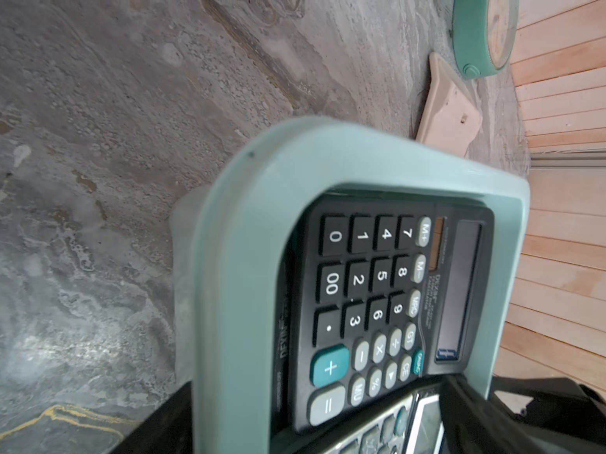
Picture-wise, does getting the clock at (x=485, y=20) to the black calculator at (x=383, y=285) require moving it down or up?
down
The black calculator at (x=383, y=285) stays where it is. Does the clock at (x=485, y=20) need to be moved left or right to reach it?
left
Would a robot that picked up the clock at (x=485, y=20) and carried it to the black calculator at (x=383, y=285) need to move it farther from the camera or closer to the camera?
closer
